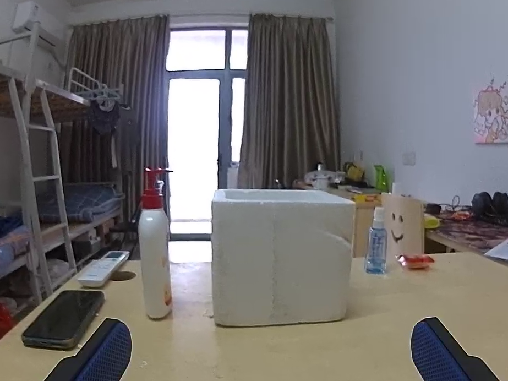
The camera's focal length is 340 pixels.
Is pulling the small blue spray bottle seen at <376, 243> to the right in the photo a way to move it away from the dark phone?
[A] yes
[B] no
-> A
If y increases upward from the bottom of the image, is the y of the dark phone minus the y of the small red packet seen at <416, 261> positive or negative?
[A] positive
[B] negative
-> B
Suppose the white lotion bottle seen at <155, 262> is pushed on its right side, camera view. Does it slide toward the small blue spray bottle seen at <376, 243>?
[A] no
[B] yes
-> A
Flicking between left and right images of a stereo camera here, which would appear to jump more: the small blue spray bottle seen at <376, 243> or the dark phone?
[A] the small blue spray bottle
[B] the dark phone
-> B
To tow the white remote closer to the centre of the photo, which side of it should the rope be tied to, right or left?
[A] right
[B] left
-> A
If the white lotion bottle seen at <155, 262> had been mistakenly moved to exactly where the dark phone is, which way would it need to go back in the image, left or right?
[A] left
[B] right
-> B
